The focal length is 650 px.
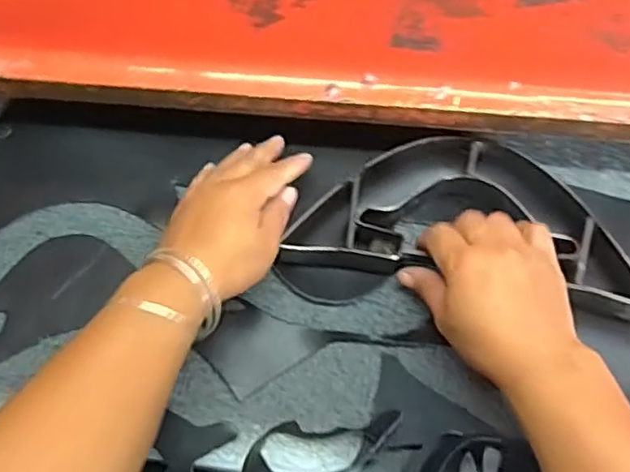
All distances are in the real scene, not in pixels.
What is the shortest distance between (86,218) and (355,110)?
0.750 ft

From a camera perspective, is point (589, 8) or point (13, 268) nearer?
point (589, 8)

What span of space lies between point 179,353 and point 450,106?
266 mm

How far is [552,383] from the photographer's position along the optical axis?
377 millimetres

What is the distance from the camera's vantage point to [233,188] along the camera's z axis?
0.435 meters

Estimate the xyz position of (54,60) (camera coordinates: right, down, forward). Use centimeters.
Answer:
(-19.8, -13.4, 48.4)

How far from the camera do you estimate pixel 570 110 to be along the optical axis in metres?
0.482

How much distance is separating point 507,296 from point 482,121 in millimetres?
151

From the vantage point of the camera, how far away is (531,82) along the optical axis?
483mm

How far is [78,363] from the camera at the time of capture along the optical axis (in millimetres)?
352

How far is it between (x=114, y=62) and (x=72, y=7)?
0.047 m

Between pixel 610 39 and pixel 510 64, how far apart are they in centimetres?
6.5

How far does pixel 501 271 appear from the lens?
0.414 metres

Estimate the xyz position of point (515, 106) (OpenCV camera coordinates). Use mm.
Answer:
(146, -95, 481)

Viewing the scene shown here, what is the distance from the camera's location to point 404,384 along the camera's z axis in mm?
460

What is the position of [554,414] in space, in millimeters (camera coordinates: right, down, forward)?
(135, 100, 372)

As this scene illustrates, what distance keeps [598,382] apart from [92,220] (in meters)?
0.375

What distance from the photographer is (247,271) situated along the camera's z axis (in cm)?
43.2

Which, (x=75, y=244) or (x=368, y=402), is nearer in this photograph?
(x=368, y=402)

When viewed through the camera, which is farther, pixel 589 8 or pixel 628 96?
pixel 628 96

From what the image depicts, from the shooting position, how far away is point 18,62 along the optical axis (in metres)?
0.486
